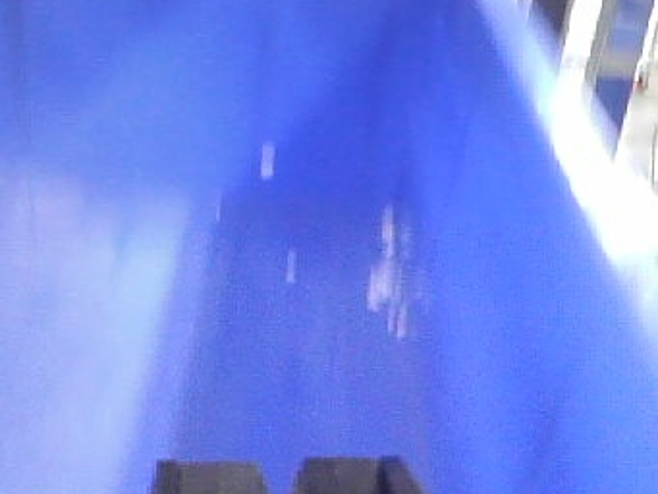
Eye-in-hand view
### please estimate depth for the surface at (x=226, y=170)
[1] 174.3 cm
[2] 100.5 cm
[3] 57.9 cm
[3] 57.9 cm

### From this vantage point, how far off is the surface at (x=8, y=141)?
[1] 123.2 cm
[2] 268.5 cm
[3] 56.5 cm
[3] 56.5 cm

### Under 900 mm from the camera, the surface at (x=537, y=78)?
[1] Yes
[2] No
[1] Yes

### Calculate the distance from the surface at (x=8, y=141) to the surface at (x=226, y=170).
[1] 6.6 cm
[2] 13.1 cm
[2] 13.1 cm

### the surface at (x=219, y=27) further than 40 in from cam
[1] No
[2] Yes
[1] No

